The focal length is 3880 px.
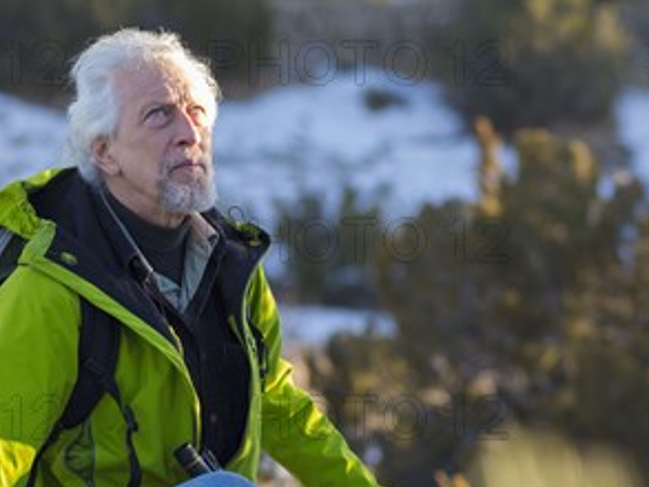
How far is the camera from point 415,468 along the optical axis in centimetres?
1870

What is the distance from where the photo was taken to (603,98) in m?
48.7

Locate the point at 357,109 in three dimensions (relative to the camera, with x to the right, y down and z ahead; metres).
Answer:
(0.42, -1.68, 48.72)

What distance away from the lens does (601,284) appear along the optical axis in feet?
67.4

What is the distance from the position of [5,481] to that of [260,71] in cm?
4391

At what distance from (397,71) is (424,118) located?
3206 millimetres

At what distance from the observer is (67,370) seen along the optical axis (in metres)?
6.36

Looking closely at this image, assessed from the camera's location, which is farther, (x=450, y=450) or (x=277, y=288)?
(x=277, y=288)

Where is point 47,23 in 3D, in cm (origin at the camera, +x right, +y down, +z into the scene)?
(-354, -282, 4981)

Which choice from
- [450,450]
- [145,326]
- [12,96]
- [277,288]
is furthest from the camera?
[12,96]

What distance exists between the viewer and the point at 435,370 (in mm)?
20219

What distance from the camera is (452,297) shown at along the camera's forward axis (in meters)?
20.4

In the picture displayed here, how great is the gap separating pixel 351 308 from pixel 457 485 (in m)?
21.1

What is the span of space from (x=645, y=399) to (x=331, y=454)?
11333 millimetres

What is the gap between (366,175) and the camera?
44487mm

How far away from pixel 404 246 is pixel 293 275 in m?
14.4

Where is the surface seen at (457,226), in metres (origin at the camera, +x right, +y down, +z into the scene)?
(0.71, -0.09, 20.74)

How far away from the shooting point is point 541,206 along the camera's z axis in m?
20.9

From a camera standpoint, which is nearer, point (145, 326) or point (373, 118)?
point (145, 326)

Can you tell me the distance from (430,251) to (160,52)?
1369 cm

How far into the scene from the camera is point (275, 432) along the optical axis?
7.54 meters

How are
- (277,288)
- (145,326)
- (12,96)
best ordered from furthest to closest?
(12,96), (277,288), (145,326)

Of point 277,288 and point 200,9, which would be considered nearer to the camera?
point 277,288
